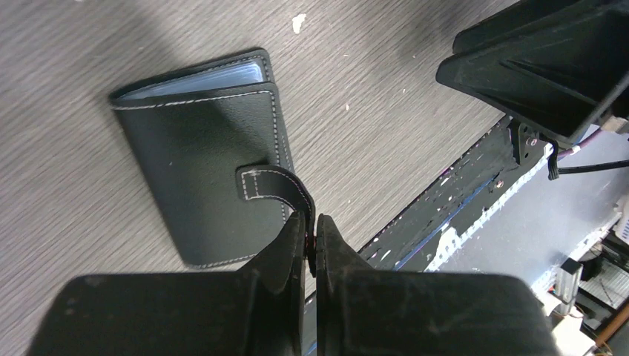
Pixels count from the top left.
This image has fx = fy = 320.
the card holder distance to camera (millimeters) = 156
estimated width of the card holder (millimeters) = 79
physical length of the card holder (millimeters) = 117
